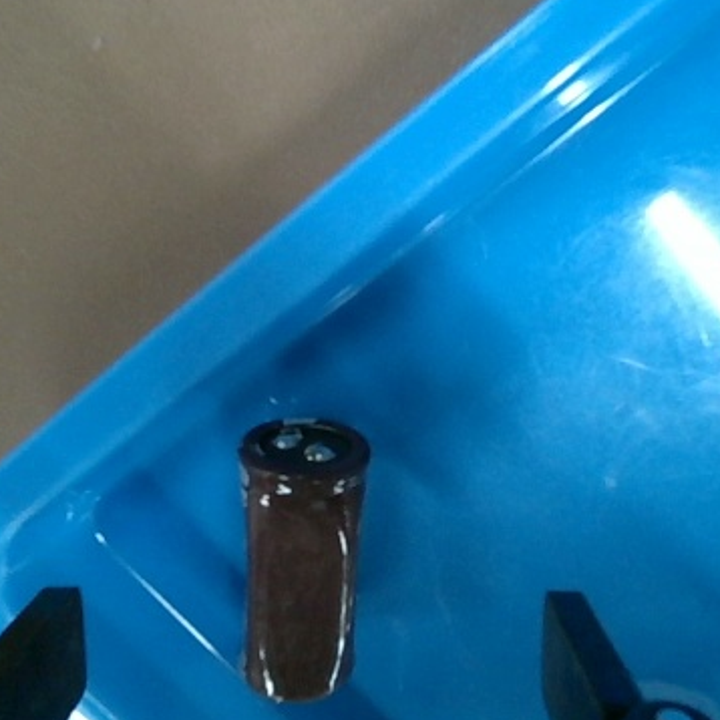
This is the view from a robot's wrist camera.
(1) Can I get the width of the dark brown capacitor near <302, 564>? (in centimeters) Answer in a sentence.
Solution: The dark brown capacitor near <302, 564> is roughly 2.3 cm across.
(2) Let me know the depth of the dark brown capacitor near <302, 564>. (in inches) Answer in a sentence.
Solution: The camera sees the dark brown capacitor near <302, 564> at a depth of 6.7 in.
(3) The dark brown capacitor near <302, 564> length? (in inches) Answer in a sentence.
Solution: The maximum extent of the dark brown capacitor near <302, 564> is roughly 2.6 in.
